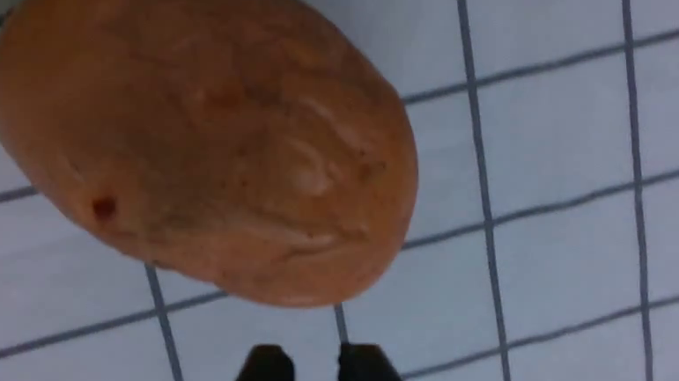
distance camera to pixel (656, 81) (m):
0.236
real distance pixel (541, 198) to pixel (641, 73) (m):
0.046
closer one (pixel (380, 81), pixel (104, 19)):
pixel (104, 19)
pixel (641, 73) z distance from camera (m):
0.234
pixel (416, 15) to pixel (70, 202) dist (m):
0.105
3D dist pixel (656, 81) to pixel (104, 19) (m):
0.163
